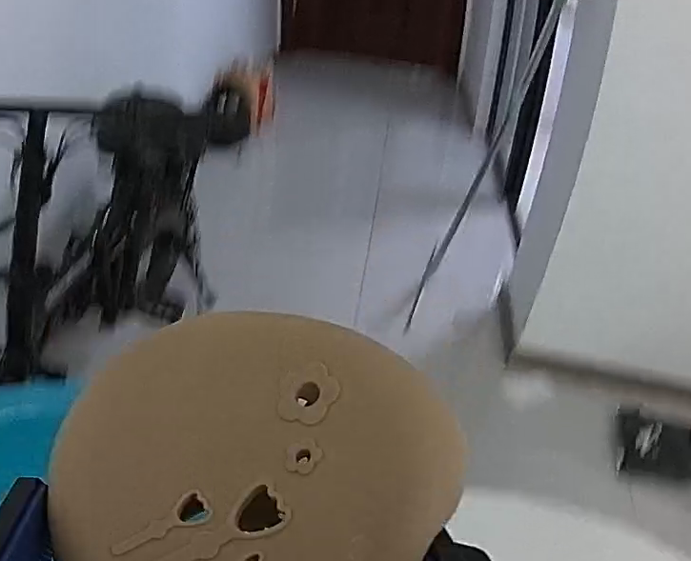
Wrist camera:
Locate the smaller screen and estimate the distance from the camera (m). smaller screen not found
If you measured from the camera, would the spot at (504, 26) or the spot at (648, 456) be closer? spot at (648, 456)
Q: distance between the spot at (332, 246) and the round tan disc at (261, 491), in m? Roughly is fine. Just the number. 1.9
